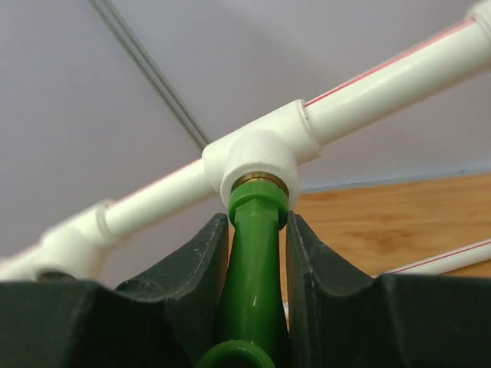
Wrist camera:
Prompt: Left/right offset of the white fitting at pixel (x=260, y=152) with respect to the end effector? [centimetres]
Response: I'd say 0.8 centimetres right.

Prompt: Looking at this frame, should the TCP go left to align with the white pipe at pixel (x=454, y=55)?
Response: Nope.

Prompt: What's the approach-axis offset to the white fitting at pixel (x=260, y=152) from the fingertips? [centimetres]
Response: Something like 2.9 centimetres.

